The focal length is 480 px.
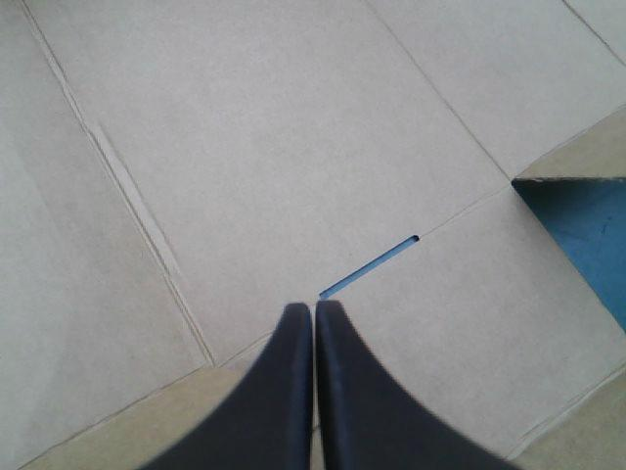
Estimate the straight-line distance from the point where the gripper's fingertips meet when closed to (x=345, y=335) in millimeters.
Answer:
25

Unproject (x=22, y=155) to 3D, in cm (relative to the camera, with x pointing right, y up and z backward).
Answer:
(-14.8, 2.9, -25.3)

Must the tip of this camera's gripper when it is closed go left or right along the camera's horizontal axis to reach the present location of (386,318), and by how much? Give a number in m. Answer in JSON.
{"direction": "right", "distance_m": 0.036}

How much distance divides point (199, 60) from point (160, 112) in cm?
3.8

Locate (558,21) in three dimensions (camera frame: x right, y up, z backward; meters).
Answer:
(0.148, 0.112, -0.289)

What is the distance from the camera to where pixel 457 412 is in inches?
8.82

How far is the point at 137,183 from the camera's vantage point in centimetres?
25.1

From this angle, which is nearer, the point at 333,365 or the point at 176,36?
the point at 333,365

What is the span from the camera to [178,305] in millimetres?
233

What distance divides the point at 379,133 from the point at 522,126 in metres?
0.08

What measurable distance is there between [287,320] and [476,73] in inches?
8.81

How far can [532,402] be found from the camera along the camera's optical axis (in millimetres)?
226

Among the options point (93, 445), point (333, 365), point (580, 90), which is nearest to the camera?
point (333, 365)

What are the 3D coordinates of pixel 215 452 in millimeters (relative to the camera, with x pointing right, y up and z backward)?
(-12, -31, -62)

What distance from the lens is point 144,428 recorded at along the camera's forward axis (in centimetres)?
21.0

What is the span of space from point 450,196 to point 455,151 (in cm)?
2.6

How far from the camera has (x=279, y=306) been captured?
0.771ft

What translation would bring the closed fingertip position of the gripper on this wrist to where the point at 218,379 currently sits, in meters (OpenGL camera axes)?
(-0.042, -0.044, -0.098)

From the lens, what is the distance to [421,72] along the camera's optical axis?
0.28 meters

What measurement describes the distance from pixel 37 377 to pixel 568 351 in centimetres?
24.8

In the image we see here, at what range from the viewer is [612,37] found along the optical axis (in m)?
0.29

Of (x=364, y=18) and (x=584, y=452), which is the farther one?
(x=364, y=18)

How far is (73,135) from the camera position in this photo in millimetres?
257

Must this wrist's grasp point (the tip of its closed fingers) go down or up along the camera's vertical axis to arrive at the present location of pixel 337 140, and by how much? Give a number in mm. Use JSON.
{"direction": "up", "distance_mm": 70}

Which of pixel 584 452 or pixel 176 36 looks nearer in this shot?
pixel 584 452

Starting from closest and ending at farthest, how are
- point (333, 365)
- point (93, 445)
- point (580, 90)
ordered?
point (333, 365) < point (93, 445) < point (580, 90)

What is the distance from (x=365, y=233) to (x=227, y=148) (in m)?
0.09
